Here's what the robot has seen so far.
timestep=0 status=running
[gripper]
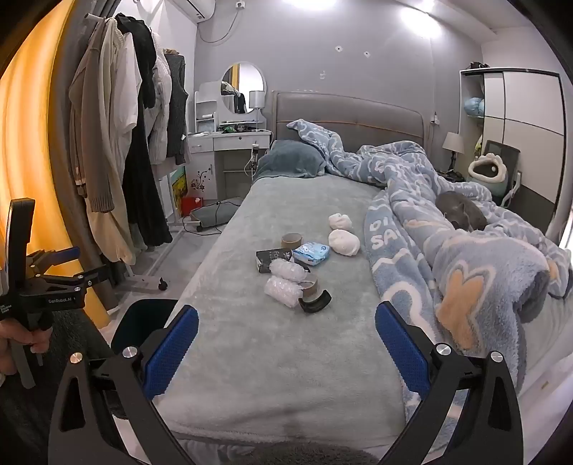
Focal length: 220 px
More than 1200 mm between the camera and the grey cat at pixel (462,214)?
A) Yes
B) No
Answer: B
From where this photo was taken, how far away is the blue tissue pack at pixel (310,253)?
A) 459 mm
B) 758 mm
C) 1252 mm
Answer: A
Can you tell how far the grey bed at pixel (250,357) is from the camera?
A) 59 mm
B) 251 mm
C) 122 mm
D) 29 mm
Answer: B
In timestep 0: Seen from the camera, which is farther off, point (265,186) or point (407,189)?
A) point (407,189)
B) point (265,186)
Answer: B
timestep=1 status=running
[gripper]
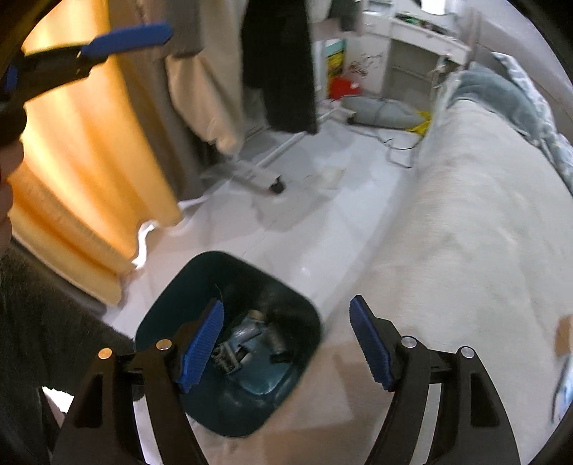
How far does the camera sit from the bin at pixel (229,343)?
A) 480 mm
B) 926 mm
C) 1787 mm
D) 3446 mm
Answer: A
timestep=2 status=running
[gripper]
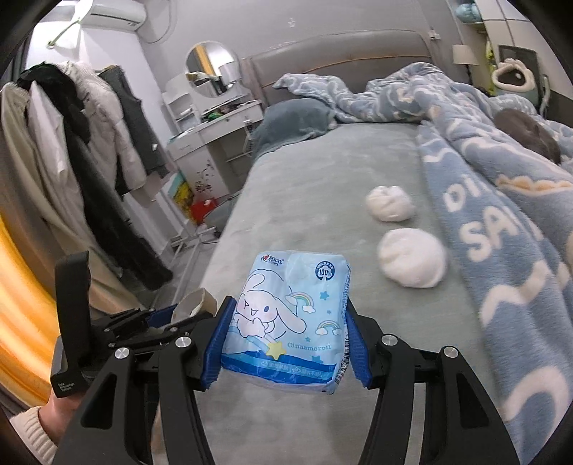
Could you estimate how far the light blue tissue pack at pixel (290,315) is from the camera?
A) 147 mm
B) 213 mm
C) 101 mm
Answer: C
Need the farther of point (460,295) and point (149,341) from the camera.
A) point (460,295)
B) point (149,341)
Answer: A
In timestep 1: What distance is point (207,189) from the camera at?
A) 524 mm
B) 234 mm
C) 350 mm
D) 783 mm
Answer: D
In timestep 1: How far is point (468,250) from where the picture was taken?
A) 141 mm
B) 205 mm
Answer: A
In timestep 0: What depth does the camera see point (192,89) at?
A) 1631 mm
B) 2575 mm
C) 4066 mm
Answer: A
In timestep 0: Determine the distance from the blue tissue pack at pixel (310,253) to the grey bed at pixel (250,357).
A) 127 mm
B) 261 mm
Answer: B
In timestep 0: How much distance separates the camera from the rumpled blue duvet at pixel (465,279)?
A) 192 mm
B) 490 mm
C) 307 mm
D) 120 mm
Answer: A
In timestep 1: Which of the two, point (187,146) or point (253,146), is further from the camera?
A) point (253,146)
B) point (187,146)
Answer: A
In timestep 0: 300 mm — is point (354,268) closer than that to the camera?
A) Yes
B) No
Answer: B
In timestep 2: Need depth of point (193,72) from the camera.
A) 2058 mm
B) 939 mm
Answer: A
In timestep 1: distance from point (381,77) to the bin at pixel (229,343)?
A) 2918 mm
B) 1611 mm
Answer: B
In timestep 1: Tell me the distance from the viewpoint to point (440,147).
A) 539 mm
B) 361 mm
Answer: B
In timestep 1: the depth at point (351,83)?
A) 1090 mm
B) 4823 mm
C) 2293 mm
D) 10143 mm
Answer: A
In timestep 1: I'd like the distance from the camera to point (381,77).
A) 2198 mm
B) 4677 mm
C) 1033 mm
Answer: C
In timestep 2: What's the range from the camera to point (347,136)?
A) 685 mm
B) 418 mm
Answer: A
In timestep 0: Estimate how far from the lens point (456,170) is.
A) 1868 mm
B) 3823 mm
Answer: A
